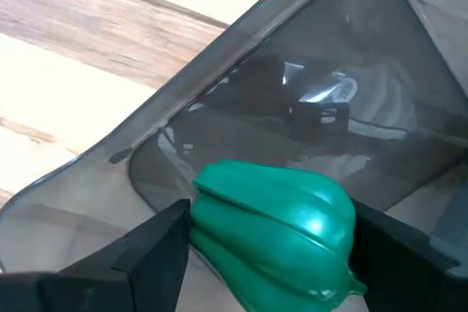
Distance from the claw tips to the green toy pepper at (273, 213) is estimated at 1.0 in.
